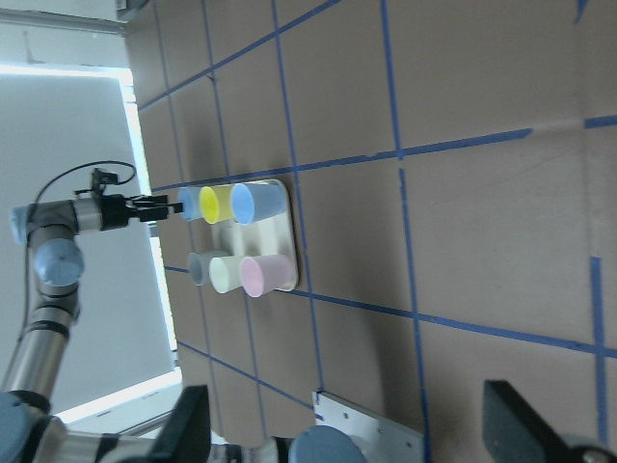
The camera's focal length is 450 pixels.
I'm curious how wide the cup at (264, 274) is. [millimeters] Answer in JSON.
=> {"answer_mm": 67}
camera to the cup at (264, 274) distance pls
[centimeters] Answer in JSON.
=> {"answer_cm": 81.6}
